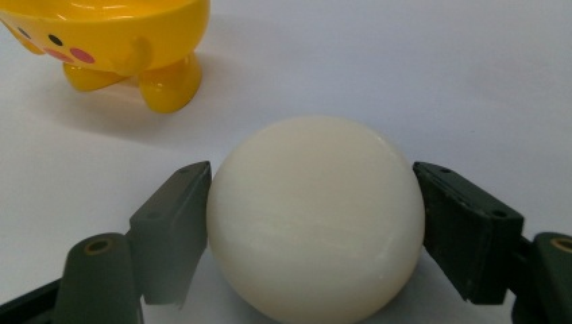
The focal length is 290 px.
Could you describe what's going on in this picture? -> A smooth, rounded, pale object sits between two dark gripper fingers over a plain, light surface. Behind it, at the top left, is part of a shiny footed object with a cartoon face.
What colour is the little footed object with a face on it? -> It is bright yellow.
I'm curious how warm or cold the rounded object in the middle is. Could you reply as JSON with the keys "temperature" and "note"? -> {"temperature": null, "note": "The photo can't show how warm or cold the object is."}
Farther one, the point at (275, 87) or the cream-white smooth ball seen at (315, 219)? -> point at (275, 87)
Can you estimate how far the cream-white smooth ball seen at (315, 219) is from the point at (355, 269)? In cm, please. Just the number. -> 1.4
